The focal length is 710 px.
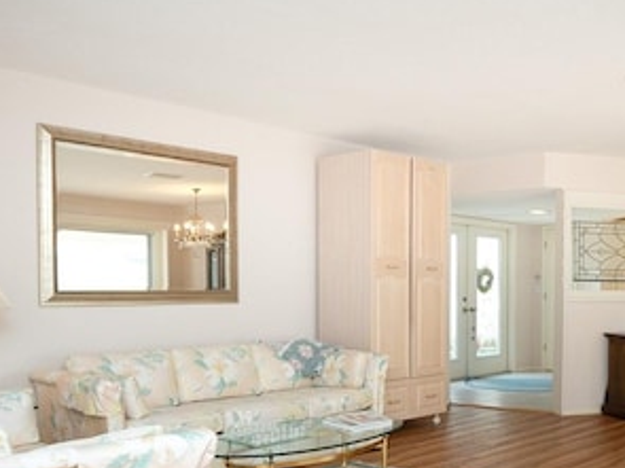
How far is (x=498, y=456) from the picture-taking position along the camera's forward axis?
15.6 ft

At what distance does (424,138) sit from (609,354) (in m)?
2.75

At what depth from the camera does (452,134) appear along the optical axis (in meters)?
5.93

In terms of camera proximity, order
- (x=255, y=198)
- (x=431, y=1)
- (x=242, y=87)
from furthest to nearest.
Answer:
(x=255, y=198) > (x=242, y=87) > (x=431, y=1)

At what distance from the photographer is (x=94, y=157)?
16.3 feet

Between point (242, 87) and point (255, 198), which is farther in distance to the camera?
point (255, 198)

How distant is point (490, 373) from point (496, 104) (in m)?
5.45

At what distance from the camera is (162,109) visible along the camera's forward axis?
17.4 feet

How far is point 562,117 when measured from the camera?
5.24m

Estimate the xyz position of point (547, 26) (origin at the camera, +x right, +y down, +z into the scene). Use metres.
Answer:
(1.17, -1.02, 3.52)

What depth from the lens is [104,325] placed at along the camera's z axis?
194 inches

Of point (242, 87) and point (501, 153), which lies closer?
point (242, 87)

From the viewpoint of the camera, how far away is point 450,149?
21.5 ft

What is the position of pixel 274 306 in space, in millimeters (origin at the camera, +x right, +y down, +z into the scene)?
(-283, 589, 5754)

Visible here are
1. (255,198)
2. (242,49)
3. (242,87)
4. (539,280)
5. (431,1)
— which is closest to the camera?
(431,1)

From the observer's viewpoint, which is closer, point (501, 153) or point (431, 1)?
point (431, 1)

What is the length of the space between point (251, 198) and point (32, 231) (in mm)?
1614

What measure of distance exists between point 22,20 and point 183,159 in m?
1.66

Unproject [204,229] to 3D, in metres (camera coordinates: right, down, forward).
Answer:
(-0.76, -0.01, 5.43)

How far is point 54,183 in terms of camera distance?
15.6 ft

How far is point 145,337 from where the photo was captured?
5081mm

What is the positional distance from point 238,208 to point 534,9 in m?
2.91

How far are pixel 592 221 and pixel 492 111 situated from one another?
2160mm
